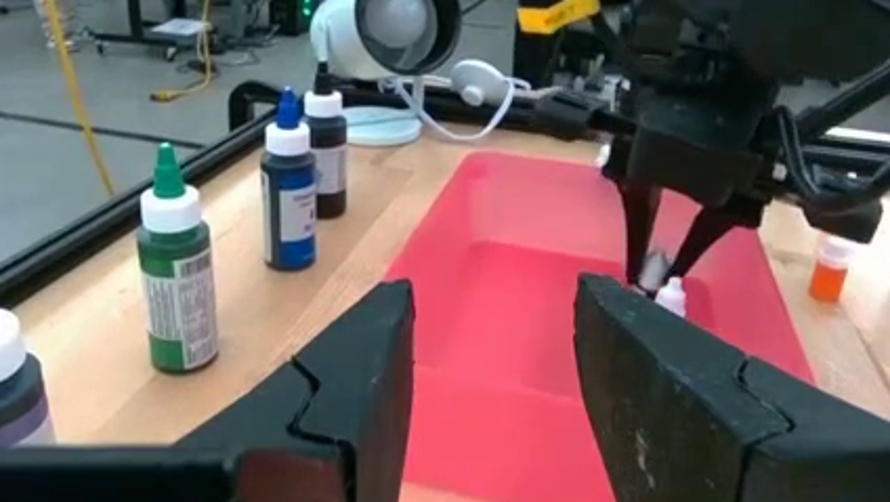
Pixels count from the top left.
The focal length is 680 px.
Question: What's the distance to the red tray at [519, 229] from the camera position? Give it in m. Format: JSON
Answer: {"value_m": 0.476}

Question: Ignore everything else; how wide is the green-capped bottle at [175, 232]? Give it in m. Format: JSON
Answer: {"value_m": 0.032}

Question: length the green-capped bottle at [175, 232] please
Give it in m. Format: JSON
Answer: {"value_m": 0.118}

